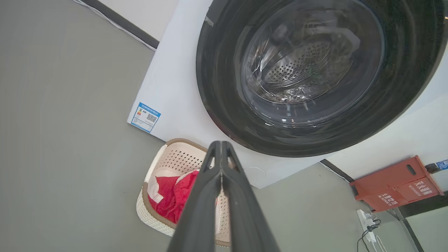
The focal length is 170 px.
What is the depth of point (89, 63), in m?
0.621
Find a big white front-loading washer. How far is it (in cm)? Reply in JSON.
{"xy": [308, 70], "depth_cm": 41.8}
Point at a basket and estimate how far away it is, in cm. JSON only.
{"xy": [181, 155], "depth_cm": 51.9}
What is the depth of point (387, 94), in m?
0.379
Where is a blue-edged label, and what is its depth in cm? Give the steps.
Location: (145, 118)
Edges: (135, 112), (155, 123)
Apparent size = √((155 − 135)² + (123 − 112)²) = 23 px
Real size ≈ 6.7 cm
Depth = focal length × real size / apparent size = 170 × 6.7 / 23 = 49.5 cm
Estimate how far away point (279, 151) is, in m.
0.523
